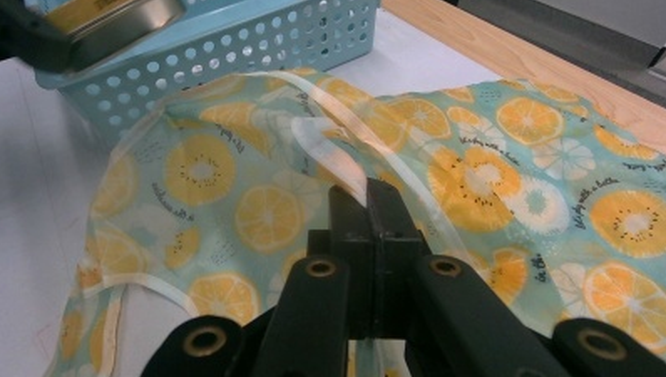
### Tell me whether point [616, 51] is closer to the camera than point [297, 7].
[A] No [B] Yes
A

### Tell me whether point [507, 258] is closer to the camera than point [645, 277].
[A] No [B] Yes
B

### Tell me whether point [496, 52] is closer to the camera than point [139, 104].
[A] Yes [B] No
B

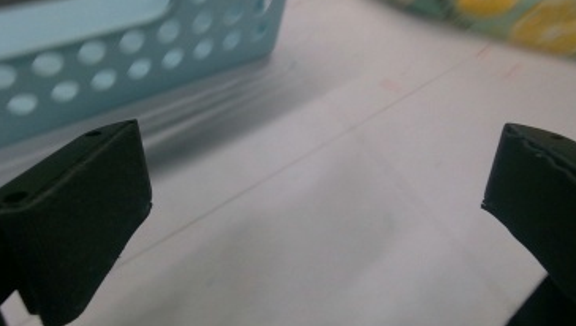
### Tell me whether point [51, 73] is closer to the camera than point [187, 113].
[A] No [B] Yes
B

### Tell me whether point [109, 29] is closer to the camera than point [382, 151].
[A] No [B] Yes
B

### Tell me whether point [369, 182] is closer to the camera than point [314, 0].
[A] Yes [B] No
A

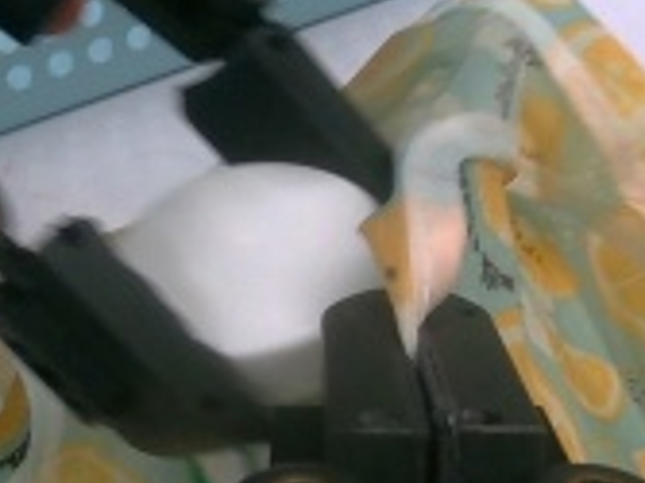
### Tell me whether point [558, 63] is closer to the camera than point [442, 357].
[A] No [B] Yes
A

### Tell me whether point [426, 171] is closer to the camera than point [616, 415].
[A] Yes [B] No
A

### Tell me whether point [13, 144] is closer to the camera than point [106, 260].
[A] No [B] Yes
A

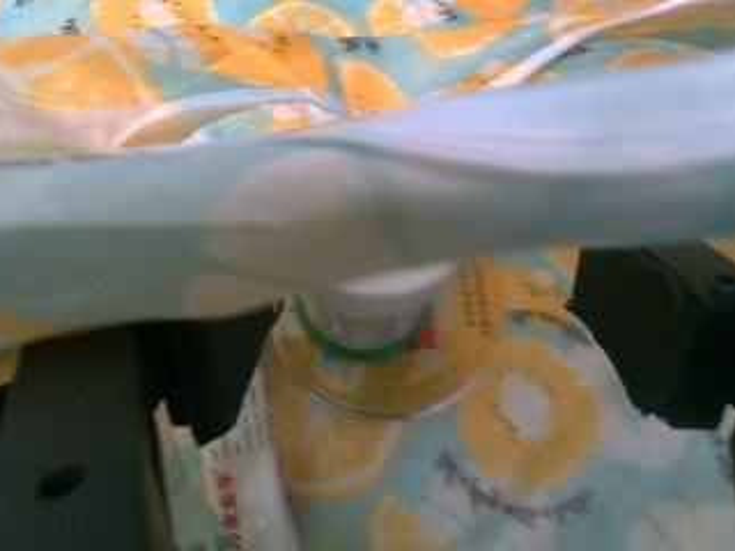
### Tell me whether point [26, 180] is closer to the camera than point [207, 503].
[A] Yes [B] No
A

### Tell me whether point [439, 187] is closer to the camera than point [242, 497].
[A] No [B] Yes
B

